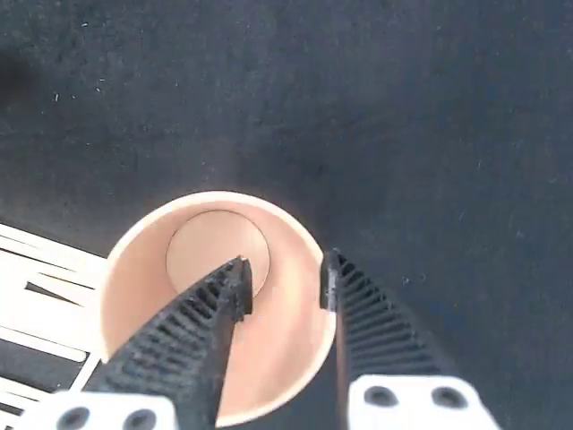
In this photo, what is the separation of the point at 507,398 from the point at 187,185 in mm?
239

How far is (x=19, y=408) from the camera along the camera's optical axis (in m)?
0.230

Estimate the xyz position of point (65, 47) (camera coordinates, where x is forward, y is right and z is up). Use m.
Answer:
(0.219, -0.116, 0.086)

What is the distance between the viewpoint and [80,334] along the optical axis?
23.1 centimetres

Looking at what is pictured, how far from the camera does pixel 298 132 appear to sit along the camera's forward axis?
0.233 m

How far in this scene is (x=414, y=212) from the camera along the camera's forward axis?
24.3 cm

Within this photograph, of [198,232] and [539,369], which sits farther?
[539,369]

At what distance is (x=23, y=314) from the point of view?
8.97 inches

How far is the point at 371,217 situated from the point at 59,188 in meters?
0.176

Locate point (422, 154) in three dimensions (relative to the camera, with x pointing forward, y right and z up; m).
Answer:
(0.240, 0.083, 0.032)

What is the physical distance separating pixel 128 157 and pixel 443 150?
0.181 metres

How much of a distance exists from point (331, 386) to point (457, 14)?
0.231m

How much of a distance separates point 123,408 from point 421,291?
20.8 cm

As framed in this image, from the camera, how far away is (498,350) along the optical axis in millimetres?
255

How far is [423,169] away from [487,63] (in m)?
0.072

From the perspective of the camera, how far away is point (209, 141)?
0.752 feet

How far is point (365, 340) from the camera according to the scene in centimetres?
9.4

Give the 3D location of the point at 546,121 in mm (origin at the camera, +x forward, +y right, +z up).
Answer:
(245, 160, 53)

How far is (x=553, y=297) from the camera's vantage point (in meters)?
0.256
